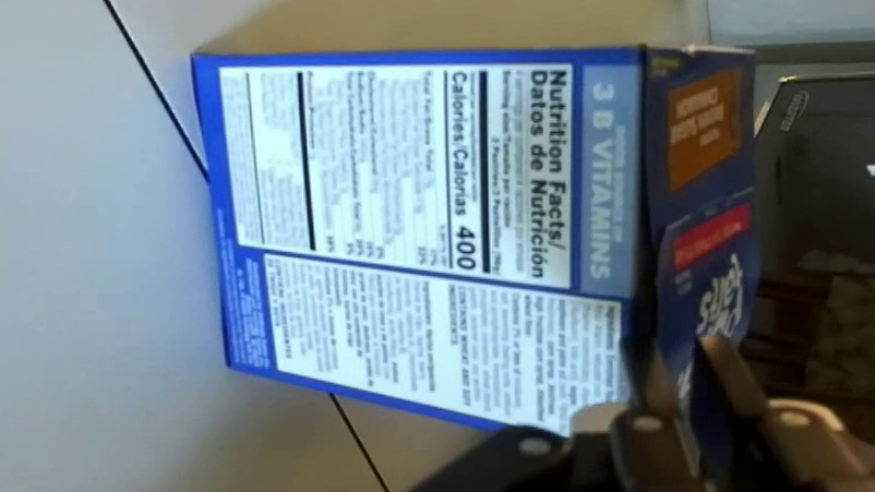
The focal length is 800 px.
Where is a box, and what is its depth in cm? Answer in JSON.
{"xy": [414, 219], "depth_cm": 19.7}
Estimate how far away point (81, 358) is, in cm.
21.0
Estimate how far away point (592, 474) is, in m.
0.123
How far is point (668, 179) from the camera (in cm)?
17.3
